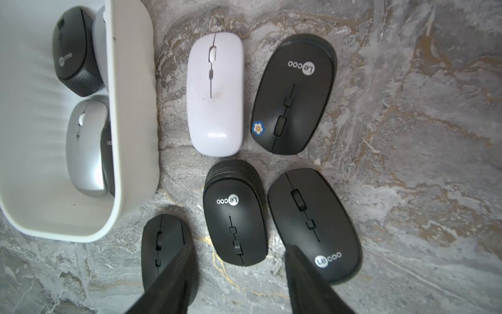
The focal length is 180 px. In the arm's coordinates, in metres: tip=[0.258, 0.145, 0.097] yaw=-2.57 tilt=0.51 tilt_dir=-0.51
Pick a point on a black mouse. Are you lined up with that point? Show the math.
Black mouse: pixel (312, 223)
Where the gripper would land: (260, 214)
Gap right in the image ≈ 0.045 m
Gap up in the image ≈ -0.003 m
Image right, in the arm's axes = (cos(yaw), sin(yaw)) = (cos(-2.57), sin(-2.57)) = (-0.841, -0.541)
Image up, in the arm's axes = (-sin(yaw), cos(yaw)) = (0.541, -0.841)
Move = gap right × image right + gap up × image up = 0.045 × (-0.841, -0.541) + (-0.003) × (0.541, -0.841) = (-0.039, -0.022) m
Target = tip + move = (0.258, 0.145) + (-0.039, -0.022) = (0.219, 0.123) m
Distance to move = √((-0.039)² + (-0.022)²) = 0.045 m
Lined up (within 0.02 m)? 0.045 ≥ 0.02, so no
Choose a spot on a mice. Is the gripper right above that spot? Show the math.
Mice: pixel (298, 75)
Where the gripper would land: (260, 214)
Gap right in the image ≈ 0.032 m
Gap up in the image ≈ 0.108 m
Image right, in the arm's axes = (cos(yaw), sin(yaw)) = (cos(-2.57), sin(-2.57)) = (-0.841, -0.541)
Image up, in the arm's axes = (-sin(yaw), cos(yaw)) = (0.541, -0.841)
Move = gap right × image right + gap up × image up = 0.032 × (-0.841, -0.541) + 0.108 × (0.541, -0.841) = (0.032, -0.108) m
Target = tip + move = (0.258, 0.145) + (0.032, -0.108) = (0.290, 0.037) m
Distance to move = √(0.032² + (-0.108)²) = 0.113 m
Lined up (within 0.02 m)? 0.113 ≥ 0.02, so no
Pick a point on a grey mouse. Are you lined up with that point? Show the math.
Grey mouse: pixel (89, 158)
Where the gripper would land: (260, 214)
Gap right in the image ≈ -0.198 m
Gap up in the image ≈ 0.044 m
Image right, in the arm's axes = (cos(yaw), sin(yaw)) = (cos(-2.57), sin(-2.57)) = (-0.841, -0.541)
Image up, in the arm's axes = (-sin(yaw), cos(yaw)) = (0.541, -0.841)
Move = gap right × image right + gap up × image up = -0.198 × (-0.841, -0.541) + 0.044 × (0.541, -0.841) = (0.190, 0.070) m
Target = tip + move = (0.258, 0.145) + (0.190, 0.070) = (0.448, 0.215) m
Distance to move = √(0.190² + 0.070²) = 0.202 m
Lined up (within 0.02 m)? 0.202 ≥ 0.02, so no
